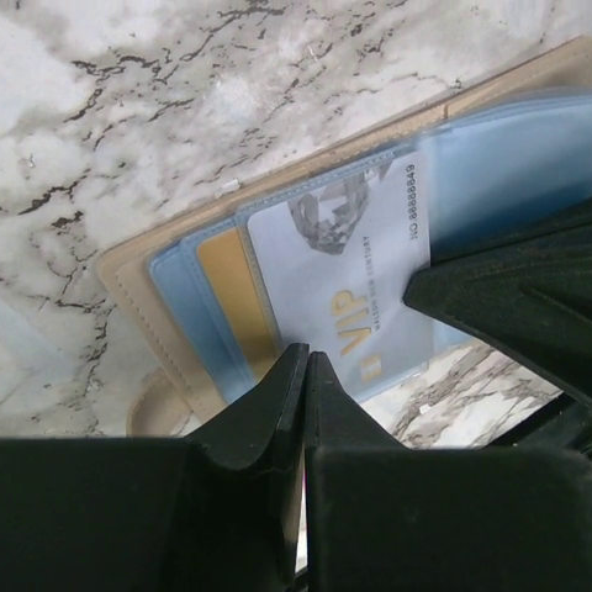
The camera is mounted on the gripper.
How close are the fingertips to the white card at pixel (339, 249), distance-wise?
3.6 centimetres.

